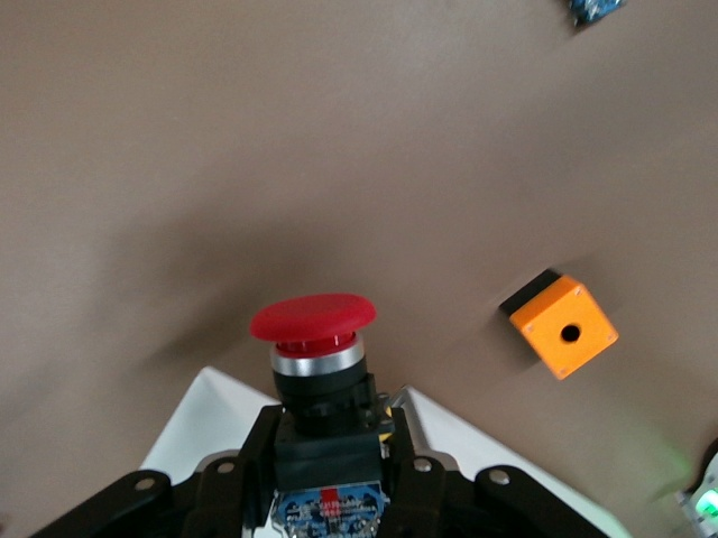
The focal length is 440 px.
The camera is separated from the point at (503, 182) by 18 in.
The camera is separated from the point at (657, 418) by 21 in.
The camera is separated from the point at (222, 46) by 16 in.
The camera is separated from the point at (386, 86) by 16 in.
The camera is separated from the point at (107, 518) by 4 in.
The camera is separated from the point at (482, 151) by 17 in.
